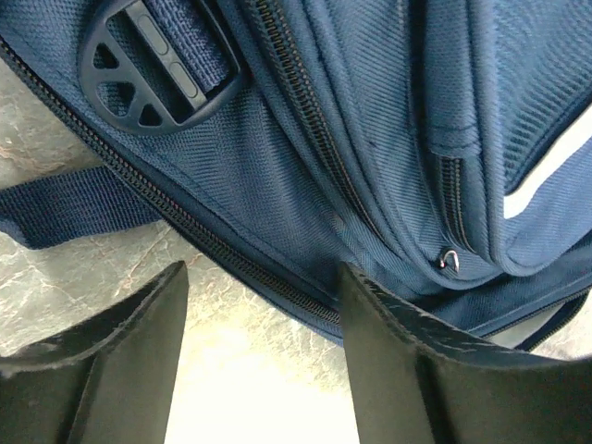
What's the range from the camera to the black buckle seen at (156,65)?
3.6 inches

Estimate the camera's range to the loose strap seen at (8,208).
4.8 inches

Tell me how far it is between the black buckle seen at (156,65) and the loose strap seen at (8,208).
3.0 inches

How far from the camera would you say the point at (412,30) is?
3.9 inches

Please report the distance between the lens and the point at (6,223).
4.7 inches

